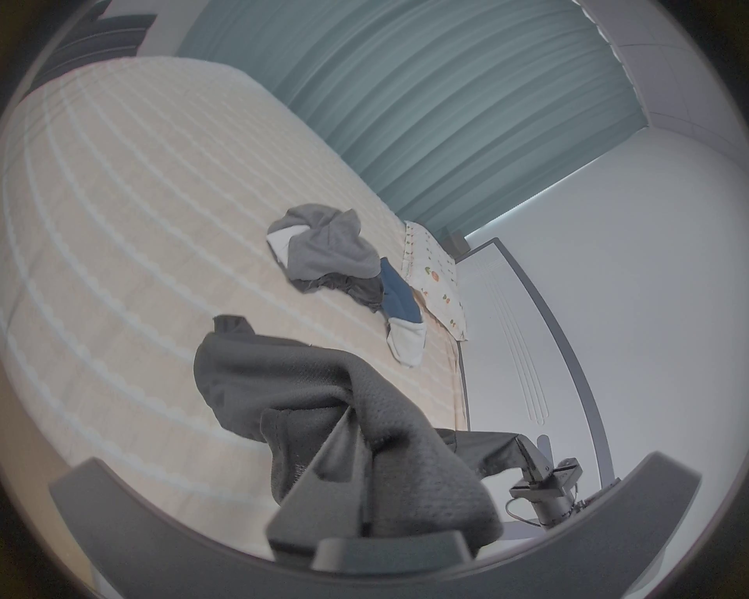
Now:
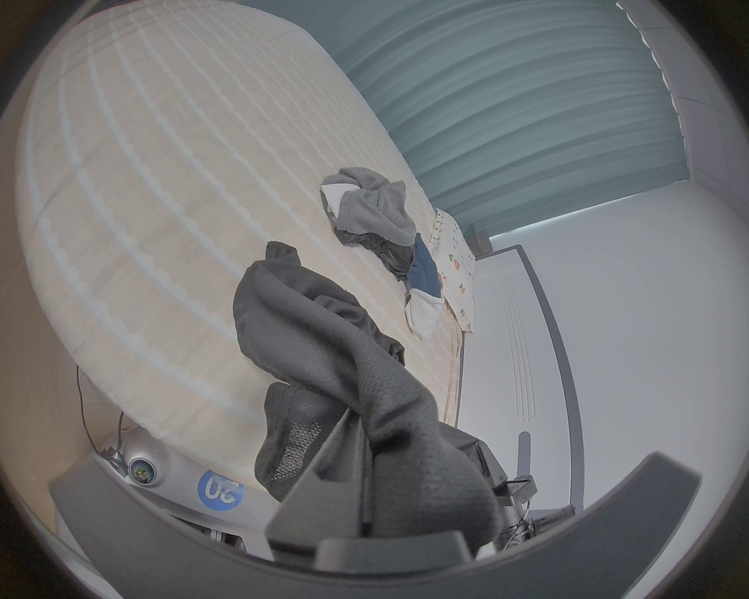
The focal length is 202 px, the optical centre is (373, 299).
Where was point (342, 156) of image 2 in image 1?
[288, 195]
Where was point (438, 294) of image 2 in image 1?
[418, 318]
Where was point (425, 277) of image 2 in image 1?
[400, 304]
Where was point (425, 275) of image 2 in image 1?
[400, 301]
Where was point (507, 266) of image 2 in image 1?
[489, 263]
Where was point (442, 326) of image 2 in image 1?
[434, 342]
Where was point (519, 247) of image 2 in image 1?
[496, 240]
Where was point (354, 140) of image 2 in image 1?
[302, 173]
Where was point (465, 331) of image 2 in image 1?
[459, 341]
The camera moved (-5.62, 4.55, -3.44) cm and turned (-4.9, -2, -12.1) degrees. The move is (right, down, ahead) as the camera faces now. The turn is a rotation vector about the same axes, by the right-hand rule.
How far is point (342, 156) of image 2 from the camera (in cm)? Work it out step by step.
Same point in image 1: (288, 195)
Lens distortion: too large to triangulate
Estimated depth: about 52.4 cm
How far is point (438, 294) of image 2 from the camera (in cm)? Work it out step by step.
Same point in image 1: (418, 318)
Lens distortion: small
Corrected for the turn = (418, 318) rotated by (4.9, 2, 12.1) degrees = (422, 311)
Disparity in y = 311 - 294 = 17 px
Pixels from centre = 311 - 299 = 12 px
Depth = (focal length * move down - pixels from centre * move ahead) / disparity = (202 * 4.55 - 12 * (-3.44)) / 17 = (919.1 - (-41.28)) / 17 = 960.38 / 17 = 56.5 cm
